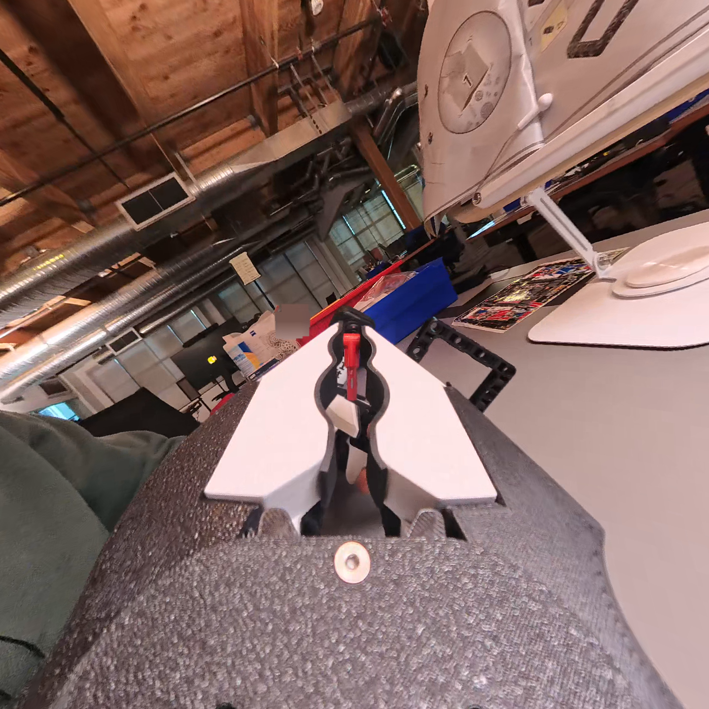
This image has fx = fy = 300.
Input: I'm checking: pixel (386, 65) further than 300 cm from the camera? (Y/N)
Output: Y
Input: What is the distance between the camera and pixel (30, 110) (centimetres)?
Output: 234.8 cm
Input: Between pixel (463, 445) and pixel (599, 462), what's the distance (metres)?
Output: 0.153 m
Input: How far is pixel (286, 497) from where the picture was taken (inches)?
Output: 2.6 in
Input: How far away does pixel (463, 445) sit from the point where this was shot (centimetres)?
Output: 7.5 cm
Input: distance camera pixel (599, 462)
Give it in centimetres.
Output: 17.0 cm
